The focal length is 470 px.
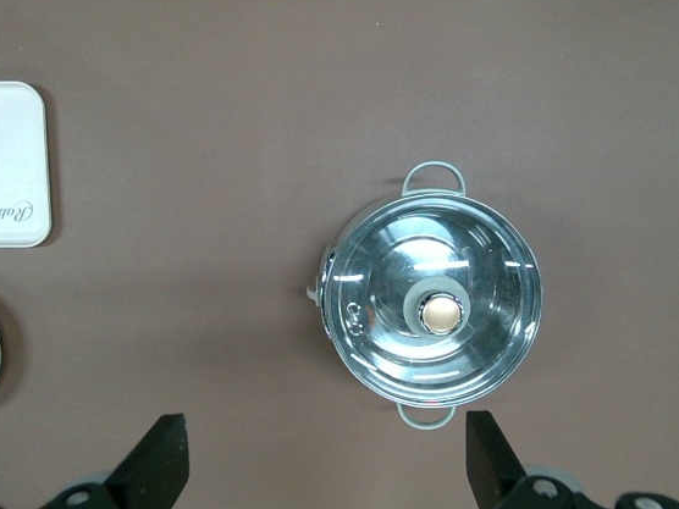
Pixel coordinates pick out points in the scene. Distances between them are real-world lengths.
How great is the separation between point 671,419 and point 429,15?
66.2cm

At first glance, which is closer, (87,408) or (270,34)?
(270,34)

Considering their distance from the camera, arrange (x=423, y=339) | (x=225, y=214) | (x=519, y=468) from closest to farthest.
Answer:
(x=519, y=468), (x=423, y=339), (x=225, y=214)

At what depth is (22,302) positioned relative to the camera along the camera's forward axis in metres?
0.674

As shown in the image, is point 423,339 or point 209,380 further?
point 209,380

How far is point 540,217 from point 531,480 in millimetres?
588

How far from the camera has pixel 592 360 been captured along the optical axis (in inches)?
25.73

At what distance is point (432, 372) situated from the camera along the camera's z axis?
22.78 inches

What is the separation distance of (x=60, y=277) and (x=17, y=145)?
186 mm

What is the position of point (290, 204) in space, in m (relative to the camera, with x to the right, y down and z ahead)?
(-0.067, -0.068, 0.647)

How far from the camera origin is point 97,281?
2.190 ft

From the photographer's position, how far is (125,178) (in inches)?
25.67

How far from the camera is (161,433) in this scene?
0.137 meters

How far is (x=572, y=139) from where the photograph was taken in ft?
2.052

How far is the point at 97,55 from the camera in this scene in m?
0.637

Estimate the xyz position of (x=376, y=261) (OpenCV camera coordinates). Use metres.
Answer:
(0.047, 0.009, 0.599)

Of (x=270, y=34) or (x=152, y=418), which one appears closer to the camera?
(x=270, y=34)

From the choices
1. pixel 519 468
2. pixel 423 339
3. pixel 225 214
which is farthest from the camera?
pixel 225 214

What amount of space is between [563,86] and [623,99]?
0.276ft

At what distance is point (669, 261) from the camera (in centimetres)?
63.6

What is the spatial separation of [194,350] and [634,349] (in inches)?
24.43

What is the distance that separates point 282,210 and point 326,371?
9.19 inches

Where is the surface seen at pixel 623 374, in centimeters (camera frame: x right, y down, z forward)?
(40.4, 17.0, 65.4)
